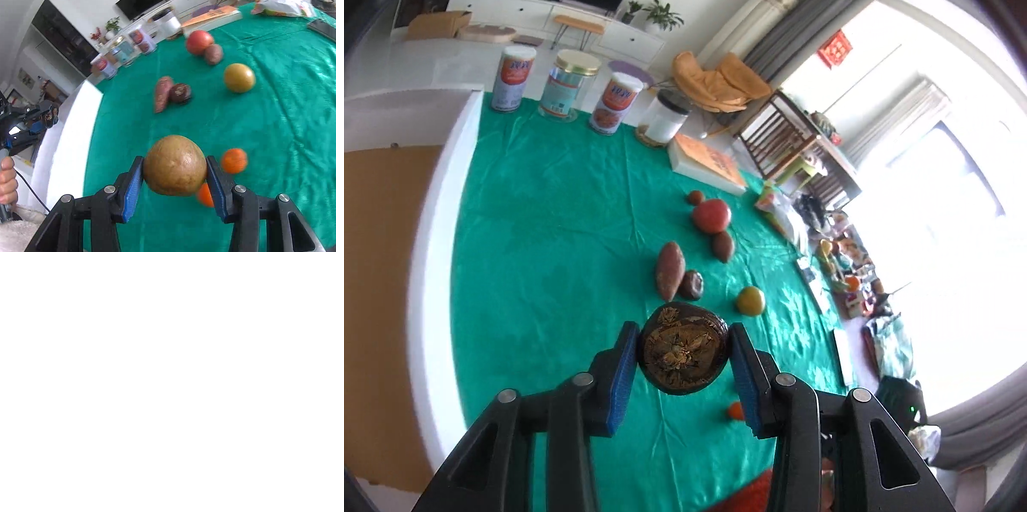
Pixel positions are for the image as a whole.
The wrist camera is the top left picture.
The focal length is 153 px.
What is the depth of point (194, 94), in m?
0.294
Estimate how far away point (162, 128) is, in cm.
28.8
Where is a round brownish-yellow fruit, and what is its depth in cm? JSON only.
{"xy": [175, 165], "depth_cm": 9.4}
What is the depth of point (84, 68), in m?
3.028
